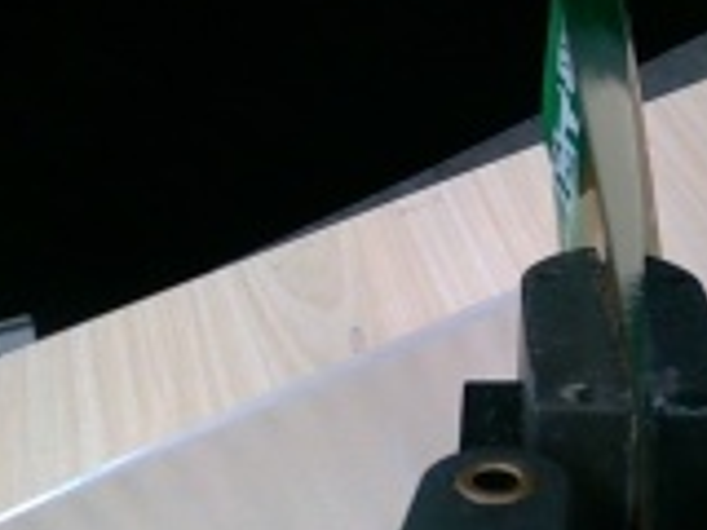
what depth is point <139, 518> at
About 0.291 meters.
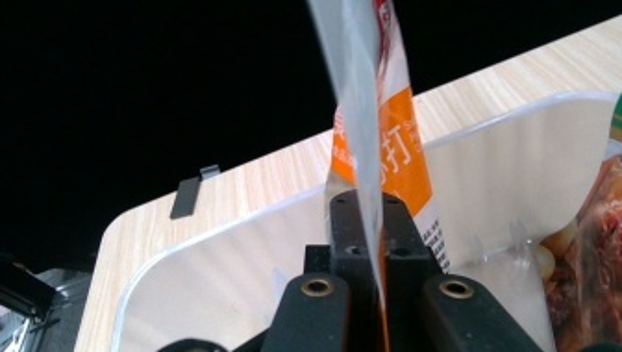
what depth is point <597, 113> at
About 0.173 meters.
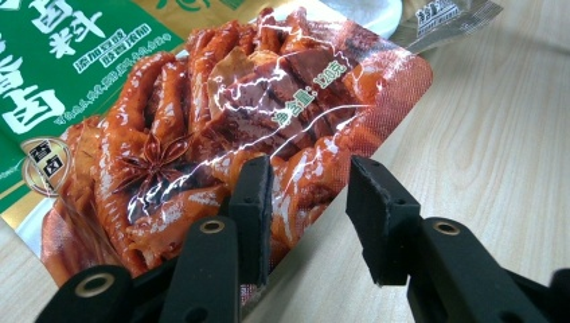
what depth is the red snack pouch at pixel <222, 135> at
About 0.116 meters.
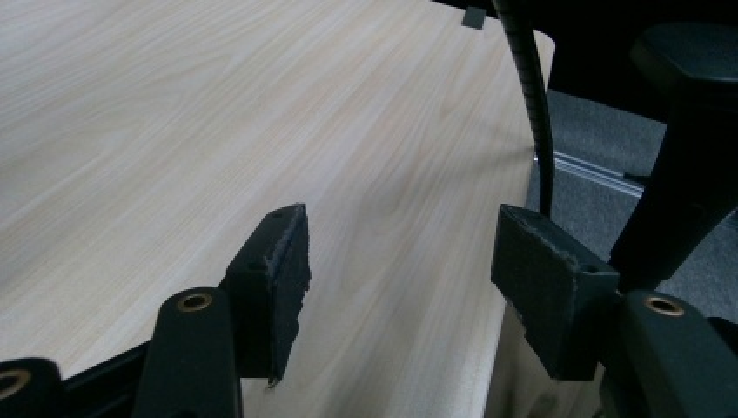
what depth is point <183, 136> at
About 0.227 meters.
